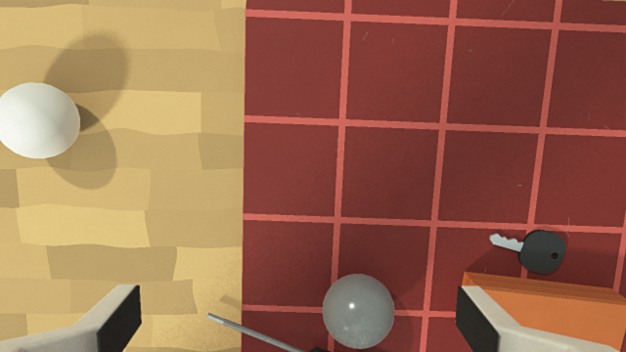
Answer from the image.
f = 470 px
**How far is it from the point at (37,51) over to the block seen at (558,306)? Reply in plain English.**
Straight-line distance, the point at (37,51) to the block seen at (558,306): 316 millimeters.

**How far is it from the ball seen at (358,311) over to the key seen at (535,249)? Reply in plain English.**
Straight-line distance, the ball seen at (358,311) to the key seen at (535,249): 113 millimeters.

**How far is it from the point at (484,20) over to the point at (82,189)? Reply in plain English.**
Straight-line distance, the point at (484,20) to the point at (82,189): 242 millimeters.

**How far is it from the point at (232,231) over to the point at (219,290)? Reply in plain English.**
Straight-line distance, the point at (232,231) to the point at (219,290): 38 millimeters.

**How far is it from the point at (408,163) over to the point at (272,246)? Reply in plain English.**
Straight-line distance, the point at (408,163) to the point at (272,246): 92 millimeters.

